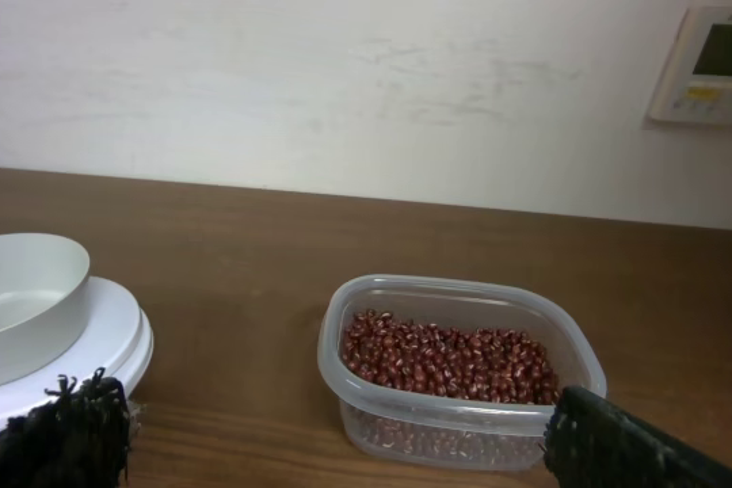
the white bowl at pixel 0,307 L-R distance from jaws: Left 24.6 cm.
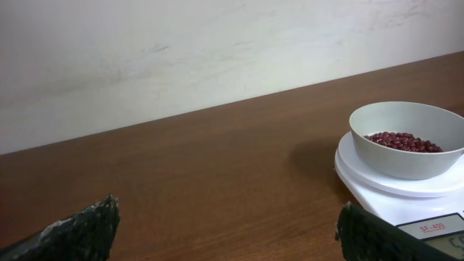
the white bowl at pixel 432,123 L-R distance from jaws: Right 25.4 cm.
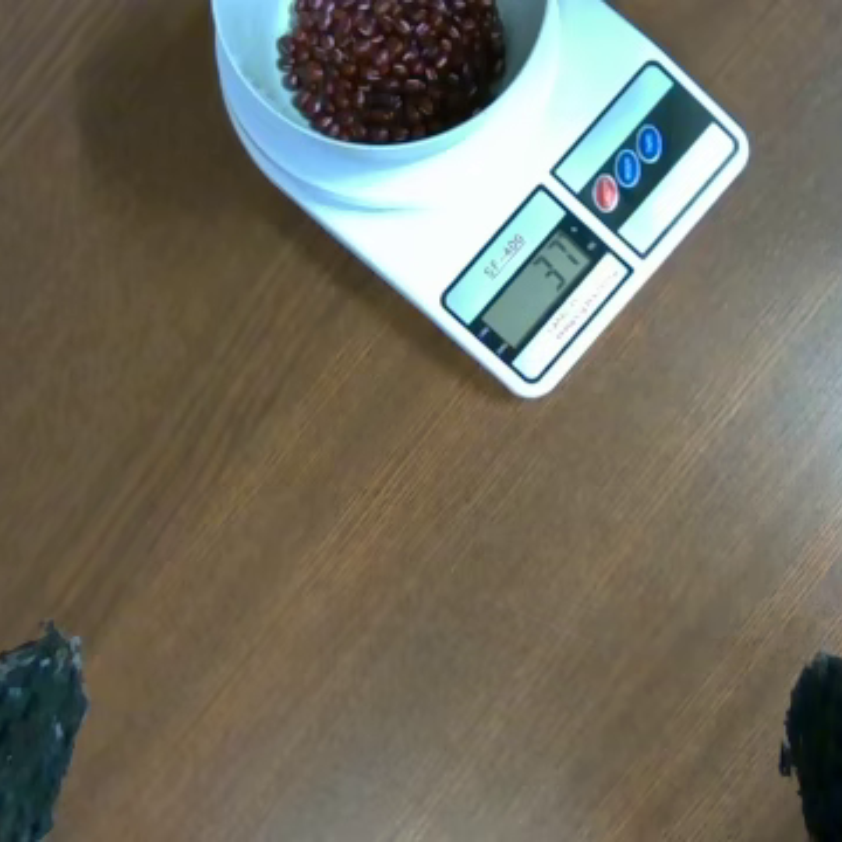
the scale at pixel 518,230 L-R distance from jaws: Right 3.0 cm.
